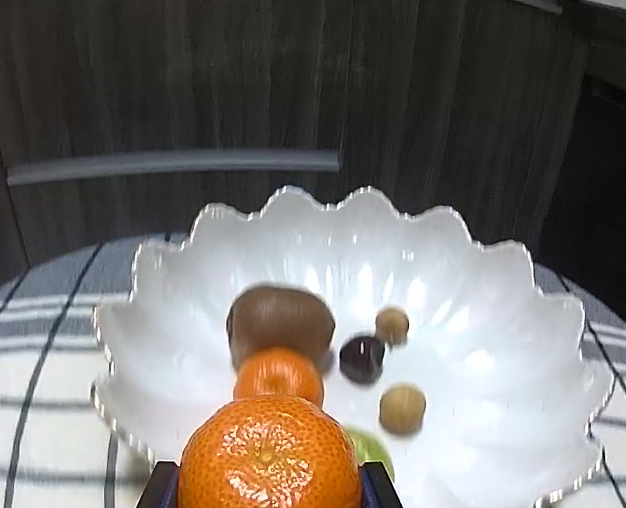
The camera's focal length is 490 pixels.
the point at (x=31, y=5) depth estimate = 59.9 cm
true distance the point at (x=585, y=59) to the point at (x=361, y=289) = 66.4 cm
measured distance the point at (x=613, y=491) to the point at (x=31, y=5) = 90.1 cm
